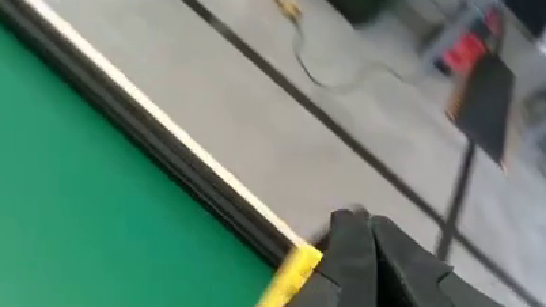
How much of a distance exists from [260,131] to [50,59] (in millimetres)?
1339

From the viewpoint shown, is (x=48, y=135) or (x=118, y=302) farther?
(x=48, y=135)

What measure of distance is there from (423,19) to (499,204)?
1529mm

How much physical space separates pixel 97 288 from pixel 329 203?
139.6 cm

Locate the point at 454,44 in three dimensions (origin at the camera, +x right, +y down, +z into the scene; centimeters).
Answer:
(113.4, -68.5, 264.4)

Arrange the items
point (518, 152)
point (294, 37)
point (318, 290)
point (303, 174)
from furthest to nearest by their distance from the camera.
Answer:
point (518, 152) > point (294, 37) > point (303, 174) > point (318, 290)

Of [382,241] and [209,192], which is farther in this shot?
[209,192]

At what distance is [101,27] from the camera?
1.630m

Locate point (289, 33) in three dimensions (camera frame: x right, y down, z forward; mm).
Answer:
(89, -589, 2175)

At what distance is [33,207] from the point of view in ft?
0.946

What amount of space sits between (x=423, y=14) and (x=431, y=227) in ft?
5.836

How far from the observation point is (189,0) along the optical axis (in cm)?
196.3

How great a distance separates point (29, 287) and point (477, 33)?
2.797 m

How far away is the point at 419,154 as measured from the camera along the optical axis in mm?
2110

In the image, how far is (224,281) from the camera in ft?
1.041

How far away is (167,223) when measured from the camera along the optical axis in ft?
1.060

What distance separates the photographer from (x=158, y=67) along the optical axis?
5.387 ft

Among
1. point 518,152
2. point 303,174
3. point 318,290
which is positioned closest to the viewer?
point 318,290

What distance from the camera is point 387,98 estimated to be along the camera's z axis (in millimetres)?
2264

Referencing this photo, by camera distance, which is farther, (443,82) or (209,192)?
(443,82)

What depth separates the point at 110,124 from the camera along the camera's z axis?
349mm

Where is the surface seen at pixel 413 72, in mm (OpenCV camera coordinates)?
(849, -487, 2580)

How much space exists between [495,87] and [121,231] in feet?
10.938
